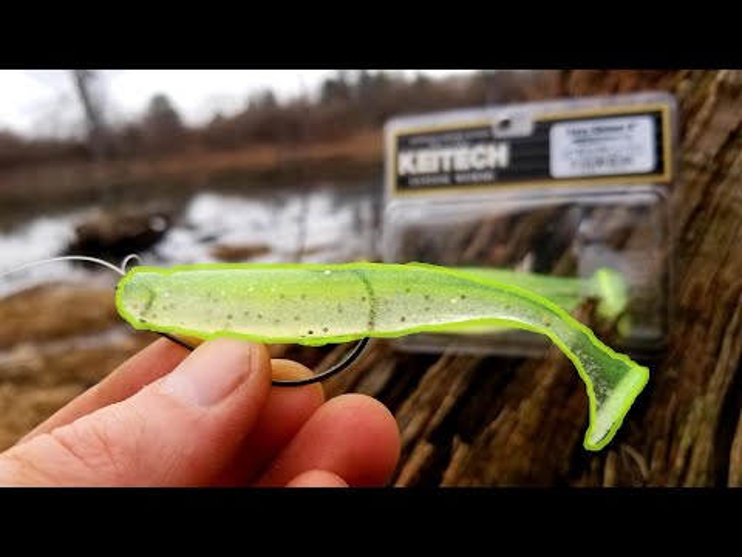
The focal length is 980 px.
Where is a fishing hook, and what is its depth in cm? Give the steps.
Location: (299, 381)
Edge pixels: (159, 333), (354, 361)
Span in pixels = √((354 - 159)² + (361 - 333)²) = 197 px
Physical span ≈ 5.5 cm
Depth = focal length × physical span / span in pixels = 980 × 5.5 / 197 = 27.4 cm
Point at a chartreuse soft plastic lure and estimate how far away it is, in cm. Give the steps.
Location: (371, 314)
Edge pixels: (125, 277), (645, 370)
Span in pixels = √((645 - 125)² + (370 - 277)²) = 528 px
Physical span ≈ 13.6 cm
Depth = focal length × physical span / span in pixels = 980 × 13.6 / 528 = 25.2 cm
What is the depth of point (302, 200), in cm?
35.1
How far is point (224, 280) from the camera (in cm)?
25.5
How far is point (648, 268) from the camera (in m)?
0.313
